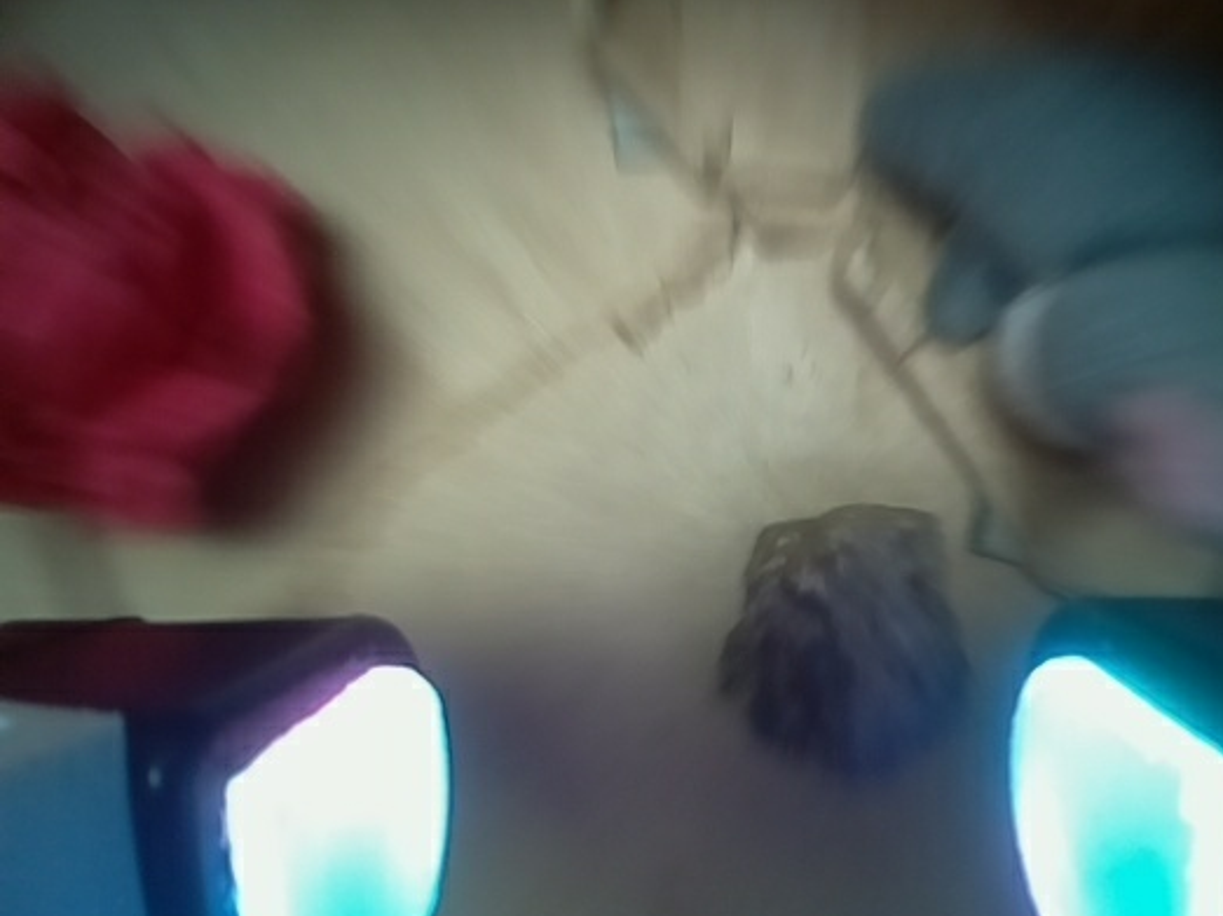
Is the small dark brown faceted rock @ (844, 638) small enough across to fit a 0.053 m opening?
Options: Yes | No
Yes
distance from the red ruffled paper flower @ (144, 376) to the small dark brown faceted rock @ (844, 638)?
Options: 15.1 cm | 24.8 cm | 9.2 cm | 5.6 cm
9.2 cm
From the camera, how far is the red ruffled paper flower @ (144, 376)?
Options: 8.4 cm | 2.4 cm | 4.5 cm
8.4 cm
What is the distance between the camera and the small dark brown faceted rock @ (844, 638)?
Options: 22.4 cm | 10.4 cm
10.4 cm
